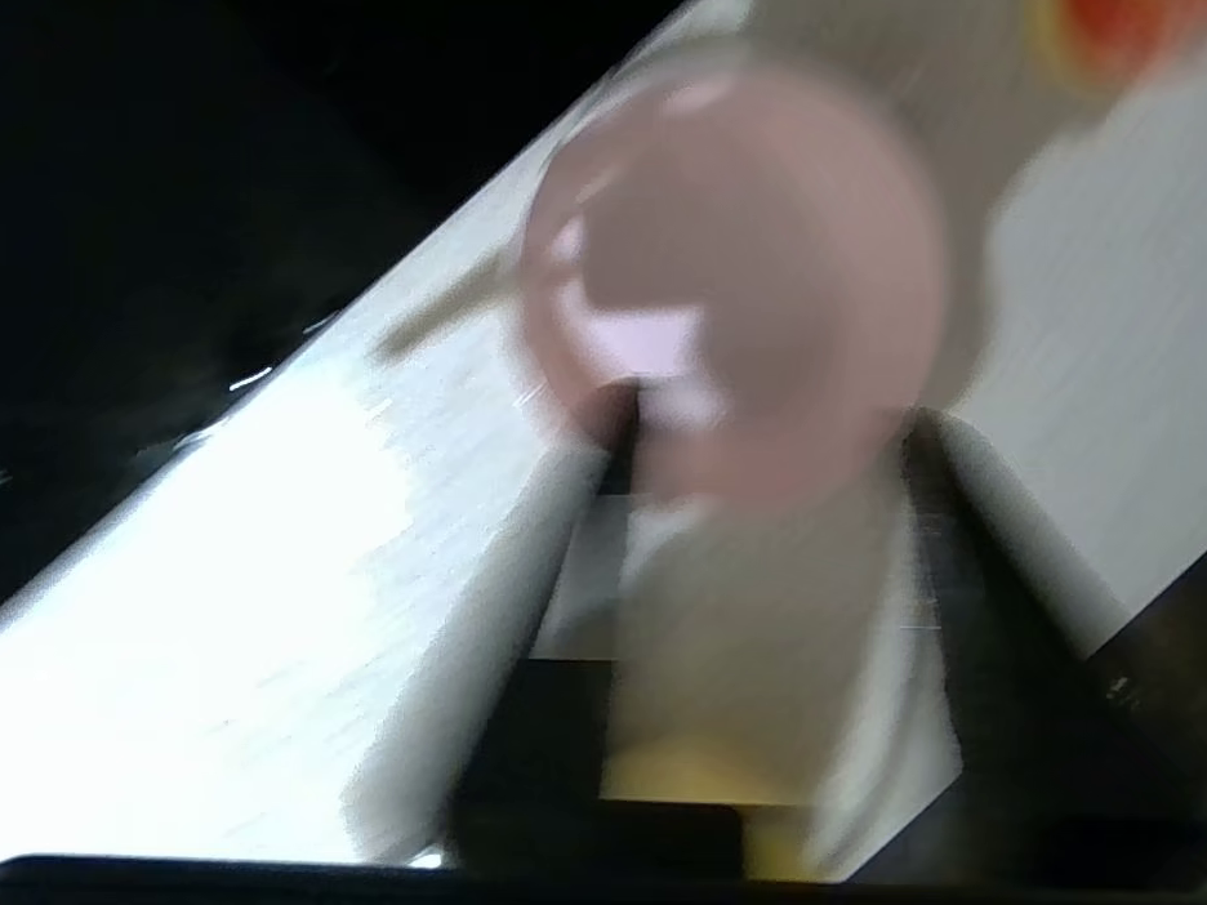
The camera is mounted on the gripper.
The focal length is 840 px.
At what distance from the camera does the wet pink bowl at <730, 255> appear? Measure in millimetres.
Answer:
~272 millimetres.
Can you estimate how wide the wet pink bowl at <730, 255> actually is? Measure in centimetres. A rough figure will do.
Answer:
~14 centimetres.
